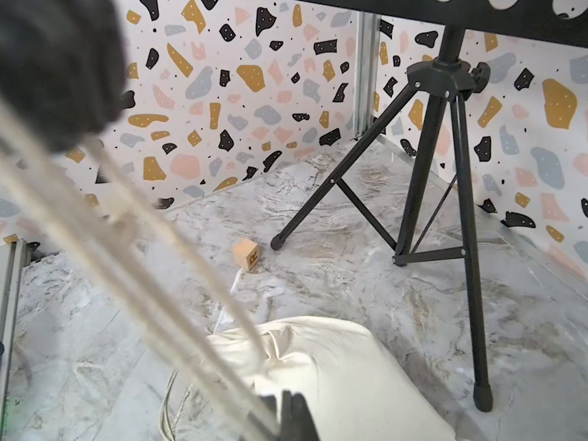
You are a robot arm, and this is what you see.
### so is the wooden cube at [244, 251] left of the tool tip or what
Yes.

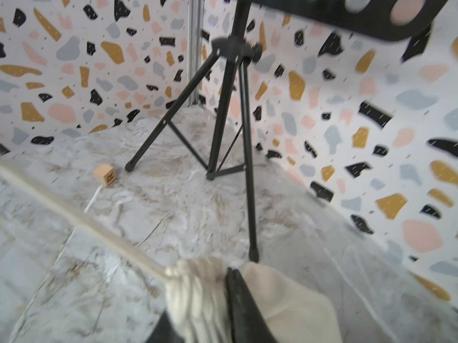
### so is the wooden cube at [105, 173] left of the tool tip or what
Yes.

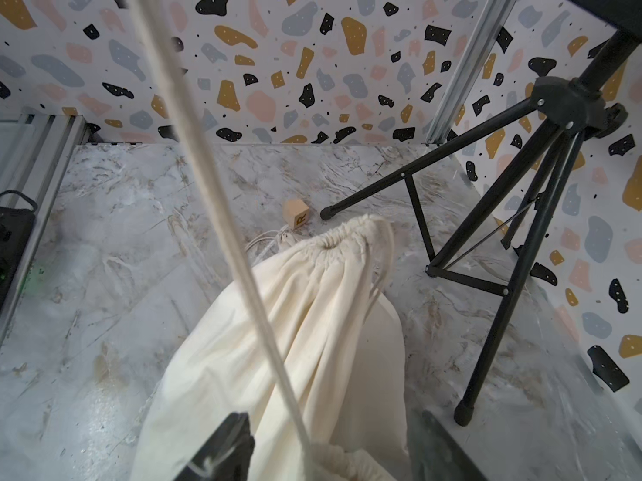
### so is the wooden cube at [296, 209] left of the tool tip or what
Yes.

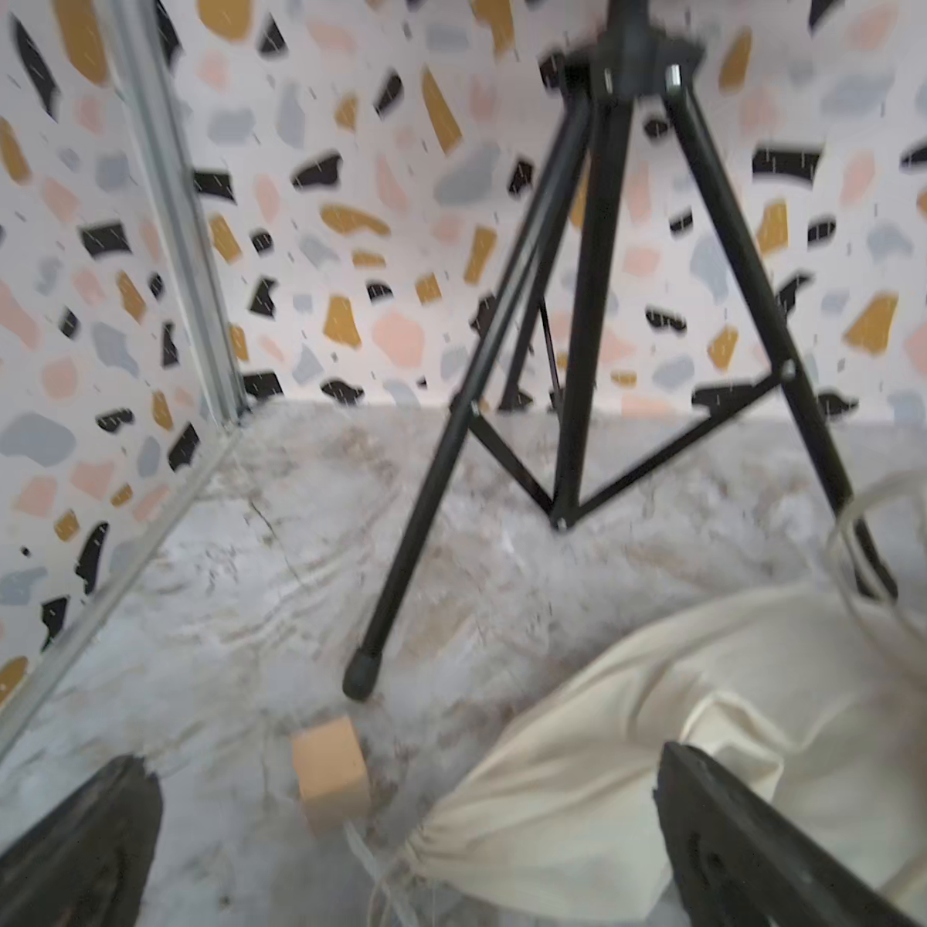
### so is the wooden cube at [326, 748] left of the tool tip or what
Yes.

